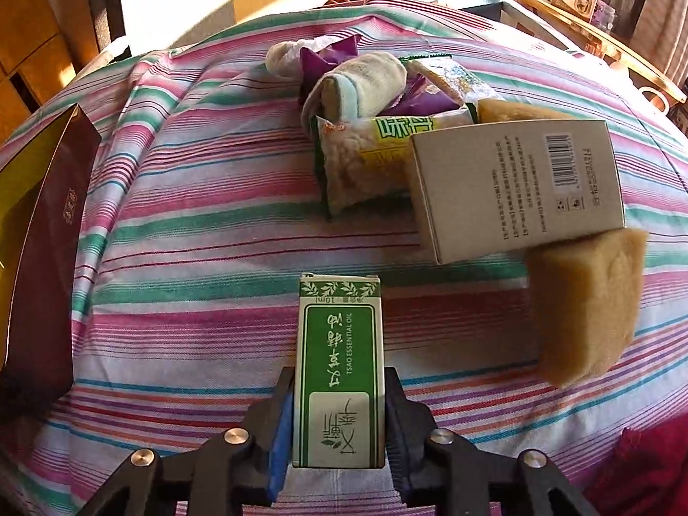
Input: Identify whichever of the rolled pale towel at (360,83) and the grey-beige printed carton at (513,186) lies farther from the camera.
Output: The rolled pale towel
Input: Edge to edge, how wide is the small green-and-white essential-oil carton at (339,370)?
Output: 29 millimetres
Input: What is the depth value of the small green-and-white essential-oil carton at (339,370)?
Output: 102 millimetres
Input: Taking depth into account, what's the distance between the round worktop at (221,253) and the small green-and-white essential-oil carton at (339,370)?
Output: 99 millimetres
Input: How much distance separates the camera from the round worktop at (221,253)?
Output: 161 millimetres
